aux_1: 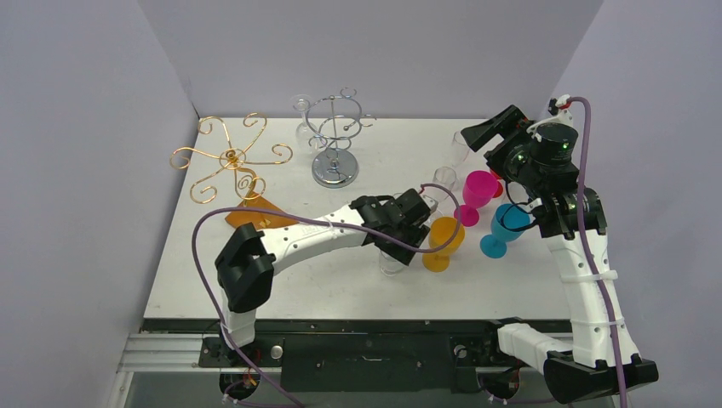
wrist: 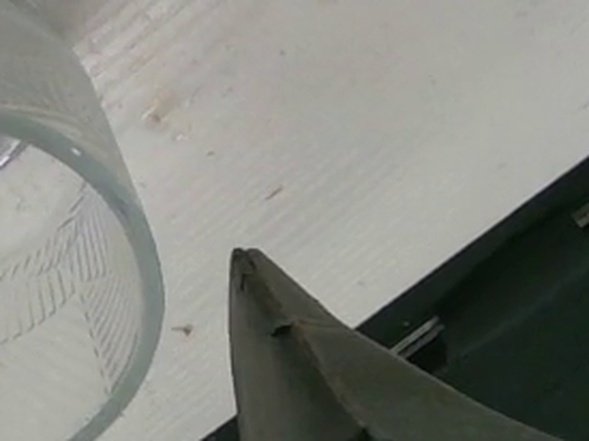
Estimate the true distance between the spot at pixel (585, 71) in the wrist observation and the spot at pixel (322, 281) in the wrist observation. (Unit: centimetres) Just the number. 9.6
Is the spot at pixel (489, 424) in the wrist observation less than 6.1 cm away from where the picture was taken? No.
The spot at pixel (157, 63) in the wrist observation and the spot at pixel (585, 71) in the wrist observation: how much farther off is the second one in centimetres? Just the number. 4.1
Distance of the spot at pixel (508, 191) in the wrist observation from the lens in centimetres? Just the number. 29.1
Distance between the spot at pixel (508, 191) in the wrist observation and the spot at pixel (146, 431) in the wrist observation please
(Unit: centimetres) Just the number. 13.3
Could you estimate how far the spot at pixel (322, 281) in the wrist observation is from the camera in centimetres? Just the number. 28.6
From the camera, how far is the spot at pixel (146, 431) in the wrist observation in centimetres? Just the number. 29.4
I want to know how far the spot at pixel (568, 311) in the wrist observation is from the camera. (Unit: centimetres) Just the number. 31.9
